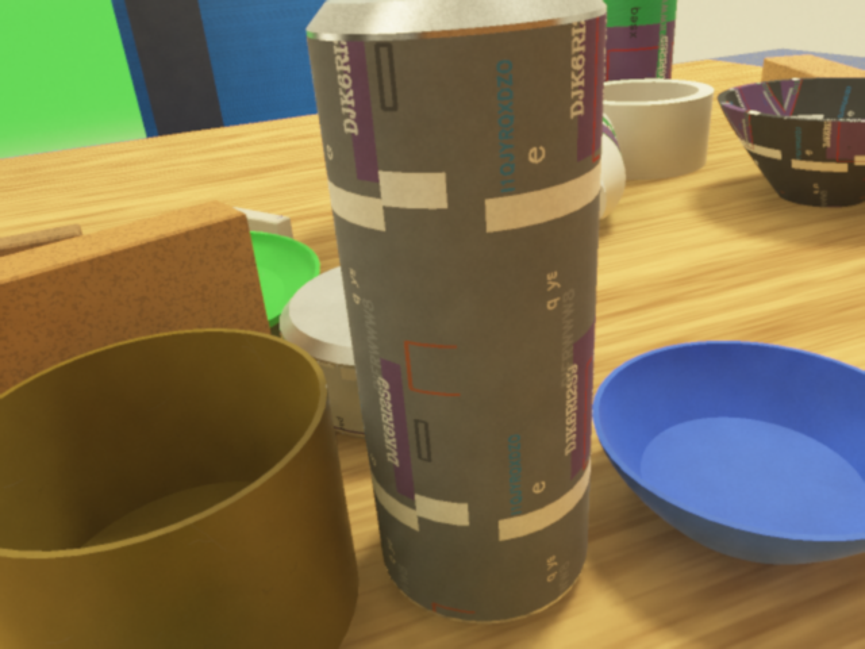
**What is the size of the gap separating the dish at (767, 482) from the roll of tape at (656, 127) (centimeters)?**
About 26.0 cm.

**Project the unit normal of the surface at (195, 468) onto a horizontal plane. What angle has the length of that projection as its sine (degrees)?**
About 90 deg.

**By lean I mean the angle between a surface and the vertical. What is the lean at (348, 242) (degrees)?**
About 1 deg.

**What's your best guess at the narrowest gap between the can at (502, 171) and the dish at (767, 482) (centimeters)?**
About 0.7 cm.

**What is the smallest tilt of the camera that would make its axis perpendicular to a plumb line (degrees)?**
About 27 deg.

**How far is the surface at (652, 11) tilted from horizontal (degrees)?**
About 90 deg.

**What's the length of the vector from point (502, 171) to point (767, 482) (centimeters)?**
About 13.4 cm.

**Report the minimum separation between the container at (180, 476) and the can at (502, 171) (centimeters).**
About 0.7 cm.

